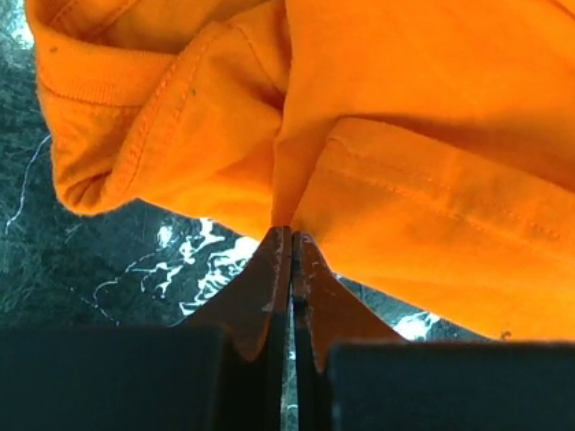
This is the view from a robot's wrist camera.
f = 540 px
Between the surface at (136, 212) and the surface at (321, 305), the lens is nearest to the surface at (321, 305).
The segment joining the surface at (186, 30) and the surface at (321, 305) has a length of 91 millimetres.
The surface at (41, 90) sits 142 millimetres from the camera.
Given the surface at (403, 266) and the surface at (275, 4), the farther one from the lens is the surface at (403, 266).
